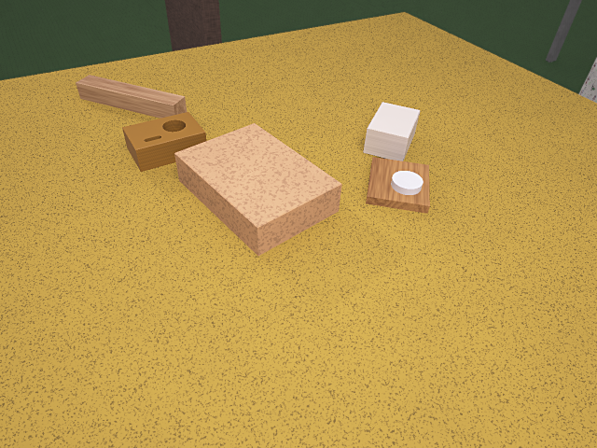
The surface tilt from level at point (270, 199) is 0°.
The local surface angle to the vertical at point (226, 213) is 0°.
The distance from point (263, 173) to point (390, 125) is 14.6 centimetres.
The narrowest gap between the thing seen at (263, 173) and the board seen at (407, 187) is 2.7 centimetres.
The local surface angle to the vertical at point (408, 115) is 90°.
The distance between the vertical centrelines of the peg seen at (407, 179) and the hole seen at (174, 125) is 22.3 centimetres.
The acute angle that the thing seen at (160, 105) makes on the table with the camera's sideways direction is 21°.
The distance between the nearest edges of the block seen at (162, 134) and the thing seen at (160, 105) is 2.7 centimetres.
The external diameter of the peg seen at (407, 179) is 2.7 centimetres.
